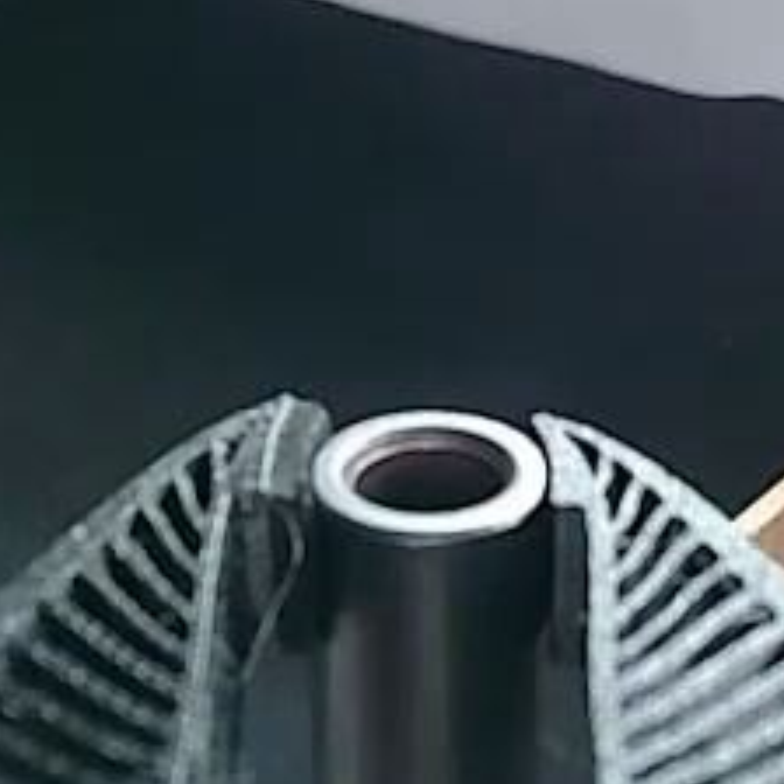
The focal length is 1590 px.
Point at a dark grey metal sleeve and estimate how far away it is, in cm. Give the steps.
Pixel: (414, 764)
Opposite edges: (316, 666), (537, 666)
Size in pixels = 537 − 316 = 221 px
Physical size ≈ 1.8 cm
Distance = focal length × physical size ÷ size in pixels = 1590 × 1.8 ÷ 221 = 13.0 cm
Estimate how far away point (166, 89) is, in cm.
78.0
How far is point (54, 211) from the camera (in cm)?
68.5
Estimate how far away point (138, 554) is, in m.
0.11
